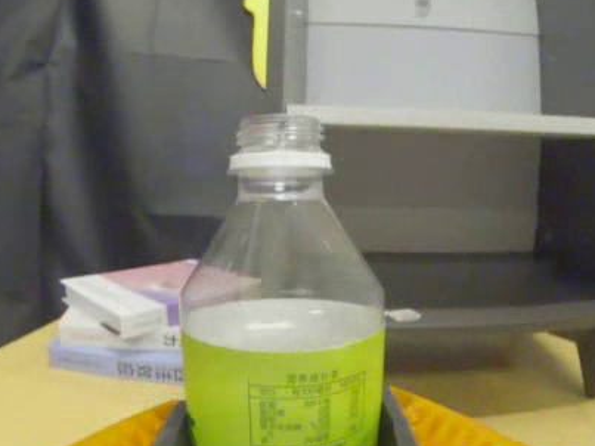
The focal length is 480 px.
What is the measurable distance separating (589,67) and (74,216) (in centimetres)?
108.2

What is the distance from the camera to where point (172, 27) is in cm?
102.0

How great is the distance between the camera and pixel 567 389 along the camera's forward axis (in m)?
0.473

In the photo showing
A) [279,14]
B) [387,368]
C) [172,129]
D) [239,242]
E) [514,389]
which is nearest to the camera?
[239,242]

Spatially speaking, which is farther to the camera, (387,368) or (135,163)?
(135,163)

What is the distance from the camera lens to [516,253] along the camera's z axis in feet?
2.114

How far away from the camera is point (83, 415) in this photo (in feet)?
1.418

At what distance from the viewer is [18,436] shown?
363mm

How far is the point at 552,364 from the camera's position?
54.4 centimetres

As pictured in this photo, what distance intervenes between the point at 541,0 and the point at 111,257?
1.076m

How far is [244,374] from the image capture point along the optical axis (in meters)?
0.118

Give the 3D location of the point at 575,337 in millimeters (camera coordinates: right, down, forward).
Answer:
(290, 148, 426)

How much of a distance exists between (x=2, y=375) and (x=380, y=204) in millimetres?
569

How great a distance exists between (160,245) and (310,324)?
977mm

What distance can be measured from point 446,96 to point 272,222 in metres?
0.616

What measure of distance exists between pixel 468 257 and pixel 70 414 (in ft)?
1.816

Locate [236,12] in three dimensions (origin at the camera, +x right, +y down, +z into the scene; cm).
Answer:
(-14.3, -56.7, 101.6)

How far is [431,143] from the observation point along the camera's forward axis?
63.9 cm

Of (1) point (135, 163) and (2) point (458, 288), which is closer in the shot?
(2) point (458, 288)

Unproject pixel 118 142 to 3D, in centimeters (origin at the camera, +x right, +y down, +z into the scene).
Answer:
(-41.5, -20.3, 102.4)

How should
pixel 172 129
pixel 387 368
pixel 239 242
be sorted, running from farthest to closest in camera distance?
pixel 172 129 > pixel 387 368 > pixel 239 242

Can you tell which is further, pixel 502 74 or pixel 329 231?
pixel 502 74

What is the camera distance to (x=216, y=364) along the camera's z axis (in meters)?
0.122
